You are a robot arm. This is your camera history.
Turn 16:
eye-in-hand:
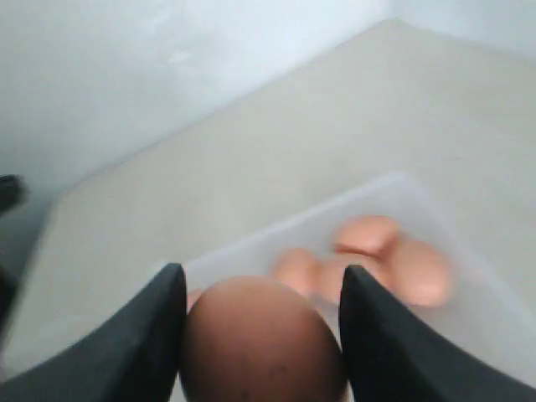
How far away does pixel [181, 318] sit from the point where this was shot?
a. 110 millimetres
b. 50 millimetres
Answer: a.
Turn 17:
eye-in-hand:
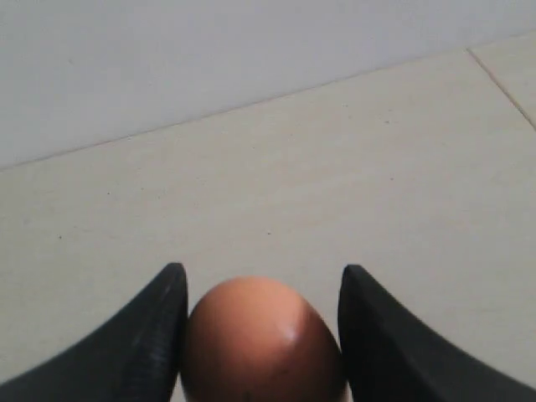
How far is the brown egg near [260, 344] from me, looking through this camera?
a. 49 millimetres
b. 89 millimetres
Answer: b.
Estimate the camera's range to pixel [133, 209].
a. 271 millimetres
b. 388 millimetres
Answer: b.
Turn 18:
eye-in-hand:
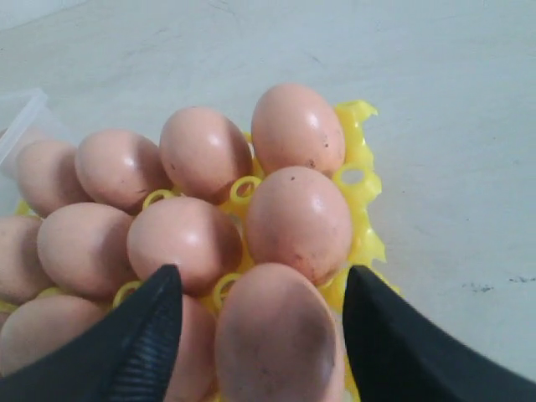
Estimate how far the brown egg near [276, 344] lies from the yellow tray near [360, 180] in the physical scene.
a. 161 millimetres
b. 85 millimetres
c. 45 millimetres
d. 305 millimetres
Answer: b.
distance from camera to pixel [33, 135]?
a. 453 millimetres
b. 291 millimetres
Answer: b.
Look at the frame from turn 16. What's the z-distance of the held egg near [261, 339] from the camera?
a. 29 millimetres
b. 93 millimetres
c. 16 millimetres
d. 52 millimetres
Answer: b.
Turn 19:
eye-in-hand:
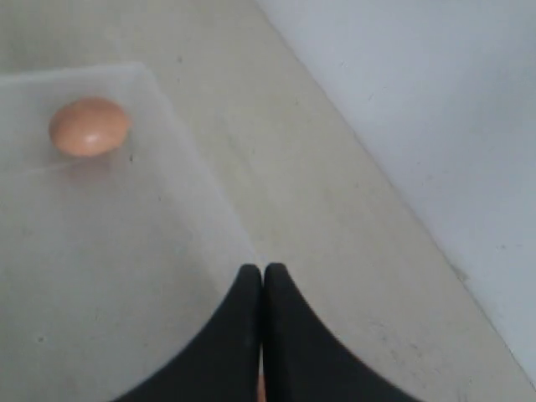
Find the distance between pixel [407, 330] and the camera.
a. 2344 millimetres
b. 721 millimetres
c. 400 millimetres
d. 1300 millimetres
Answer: c.
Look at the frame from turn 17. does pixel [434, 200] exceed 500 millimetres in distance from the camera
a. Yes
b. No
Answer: b.
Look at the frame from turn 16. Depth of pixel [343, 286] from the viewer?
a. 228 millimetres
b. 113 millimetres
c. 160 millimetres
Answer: b.
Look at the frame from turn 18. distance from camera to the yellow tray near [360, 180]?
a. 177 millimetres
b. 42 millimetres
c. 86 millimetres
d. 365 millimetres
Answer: a.
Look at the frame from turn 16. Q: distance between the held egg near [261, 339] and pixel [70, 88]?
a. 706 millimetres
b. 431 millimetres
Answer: a.
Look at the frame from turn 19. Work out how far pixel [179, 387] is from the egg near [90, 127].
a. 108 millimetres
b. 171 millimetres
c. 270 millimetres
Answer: c.
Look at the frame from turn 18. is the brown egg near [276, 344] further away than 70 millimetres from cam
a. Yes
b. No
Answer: a.
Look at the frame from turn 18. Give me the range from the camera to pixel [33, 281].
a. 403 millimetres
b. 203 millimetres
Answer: b.
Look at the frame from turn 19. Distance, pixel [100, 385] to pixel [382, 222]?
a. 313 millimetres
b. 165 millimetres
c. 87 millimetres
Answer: a.
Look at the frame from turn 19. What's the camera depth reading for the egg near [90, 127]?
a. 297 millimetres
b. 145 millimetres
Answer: a.
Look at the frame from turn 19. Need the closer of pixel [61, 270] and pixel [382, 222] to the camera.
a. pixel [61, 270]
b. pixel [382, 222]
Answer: a.
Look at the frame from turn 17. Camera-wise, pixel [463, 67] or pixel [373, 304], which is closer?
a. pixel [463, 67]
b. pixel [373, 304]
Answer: b.
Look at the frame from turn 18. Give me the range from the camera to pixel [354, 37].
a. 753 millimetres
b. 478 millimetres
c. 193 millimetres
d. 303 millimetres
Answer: d.
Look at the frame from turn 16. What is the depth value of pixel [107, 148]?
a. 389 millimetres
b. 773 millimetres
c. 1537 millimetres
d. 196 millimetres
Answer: b.
